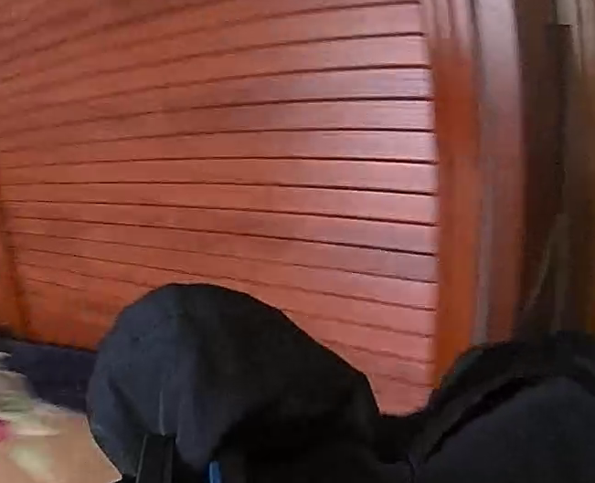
point (15, 178) depth:
69 cm
range to point (341, 296):
48 cm
point (217, 194) distance to camera:
52 cm
line length point (298, 117) to point (15, 178):
45 cm
less depth (point (313, 164) vs point (66, 1)):
point (313, 164)
camera range to point (230, 198):
51 cm
range point (66, 1) to point (313, 164):
33 cm
